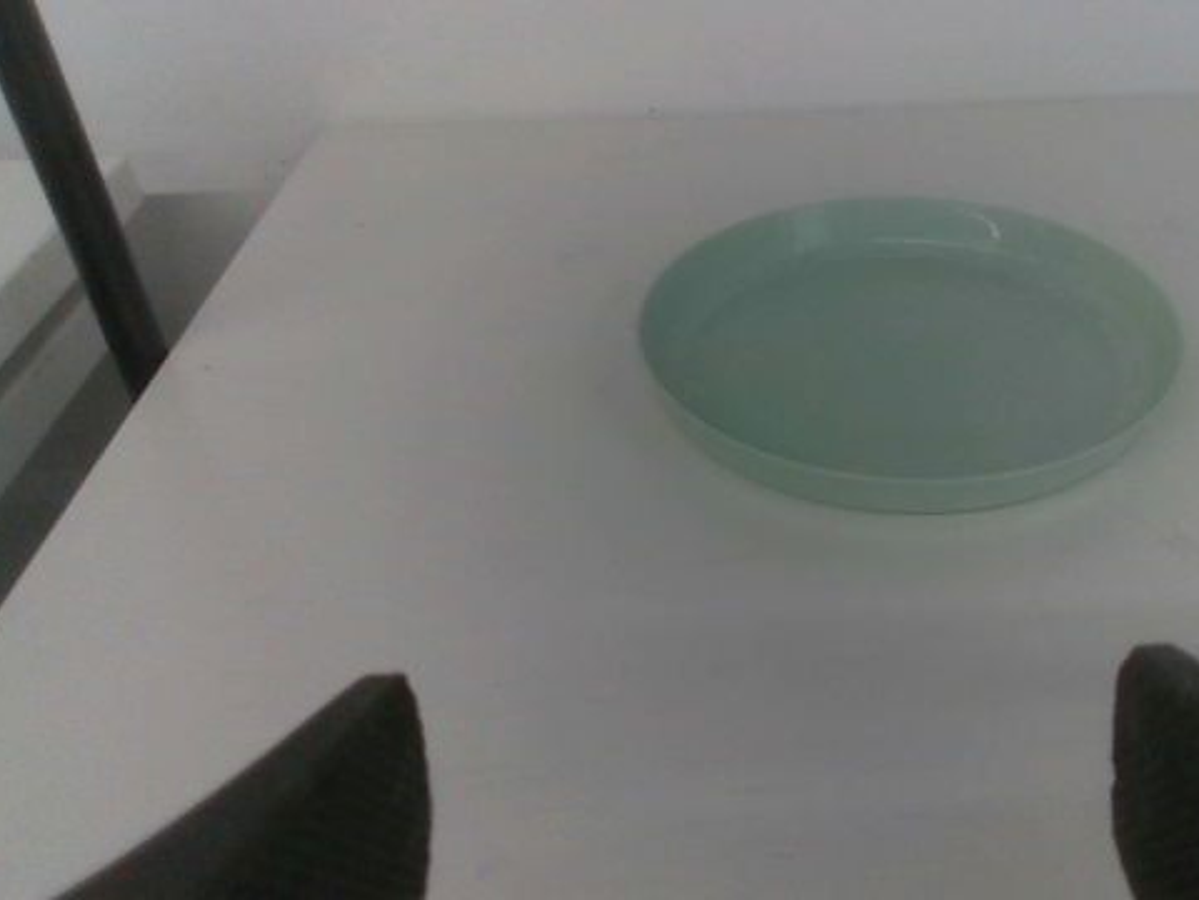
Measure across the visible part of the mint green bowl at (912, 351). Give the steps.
Real size ≈ 18.4 cm
Edge pixels: (645, 355), (1180, 355)
Size in the image = 1180 - 645 = 535 px
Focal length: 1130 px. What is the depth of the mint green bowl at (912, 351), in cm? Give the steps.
Depth = focal length * real size / size in the image = 1130 * 18.4 / 535 = 38.9 cm
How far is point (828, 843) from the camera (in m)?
0.254
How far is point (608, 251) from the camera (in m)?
0.488
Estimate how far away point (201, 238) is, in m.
0.637
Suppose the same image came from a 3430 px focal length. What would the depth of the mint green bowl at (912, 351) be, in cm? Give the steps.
Depth = focal length * real size / size in the image = 3430 * 18.4 / 535 = 118.0 cm
